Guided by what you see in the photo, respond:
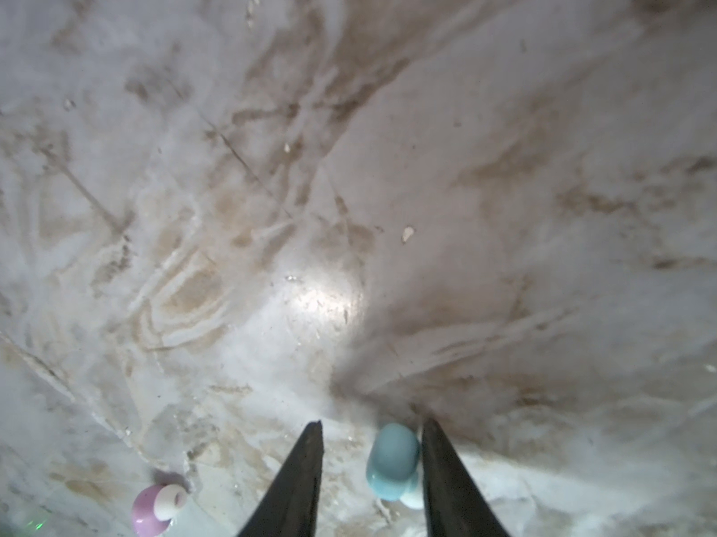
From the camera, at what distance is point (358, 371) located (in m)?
0.094

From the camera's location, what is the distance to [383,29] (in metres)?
0.062

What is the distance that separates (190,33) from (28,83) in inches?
2.30

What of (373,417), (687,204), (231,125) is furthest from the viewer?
(373,417)

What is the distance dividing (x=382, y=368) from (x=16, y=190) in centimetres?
13.6

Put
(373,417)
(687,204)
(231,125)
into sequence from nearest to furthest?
(687,204)
(231,125)
(373,417)

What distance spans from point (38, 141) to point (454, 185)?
0.415 feet

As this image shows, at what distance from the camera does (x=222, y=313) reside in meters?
0.102

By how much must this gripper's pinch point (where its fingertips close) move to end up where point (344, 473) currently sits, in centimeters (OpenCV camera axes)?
(-1.0, 2.1, 1.7)

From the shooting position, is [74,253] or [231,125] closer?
[231,125]

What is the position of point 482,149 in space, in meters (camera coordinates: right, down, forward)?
(0.027, -0.024, 0.064)

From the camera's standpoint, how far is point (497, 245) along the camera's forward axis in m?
0.070

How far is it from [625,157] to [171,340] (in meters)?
0.141

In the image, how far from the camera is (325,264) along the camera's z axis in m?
0.085

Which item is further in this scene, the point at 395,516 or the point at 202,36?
the point at 395,516

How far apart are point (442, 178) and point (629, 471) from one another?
9.2 cm

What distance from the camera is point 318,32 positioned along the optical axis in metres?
0.066

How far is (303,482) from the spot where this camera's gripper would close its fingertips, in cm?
3.0

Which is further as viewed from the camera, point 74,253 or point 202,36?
point 74,253

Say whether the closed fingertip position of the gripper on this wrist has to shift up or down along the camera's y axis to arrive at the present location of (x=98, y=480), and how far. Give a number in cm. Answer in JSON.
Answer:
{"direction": "down", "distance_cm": 5.5}

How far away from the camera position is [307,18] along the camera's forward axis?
0.215 ft

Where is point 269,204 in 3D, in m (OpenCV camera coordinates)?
(-0.024, -0.016, 0.083)

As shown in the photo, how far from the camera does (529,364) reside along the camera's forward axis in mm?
78

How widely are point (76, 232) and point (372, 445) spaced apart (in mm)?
122

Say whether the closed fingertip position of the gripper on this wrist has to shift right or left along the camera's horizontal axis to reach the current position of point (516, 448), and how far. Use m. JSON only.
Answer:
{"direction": "right", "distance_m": 0.042}

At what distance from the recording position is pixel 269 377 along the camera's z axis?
106mm

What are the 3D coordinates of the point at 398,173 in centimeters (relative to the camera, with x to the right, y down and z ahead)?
(1.0, -2.1, 7.1)
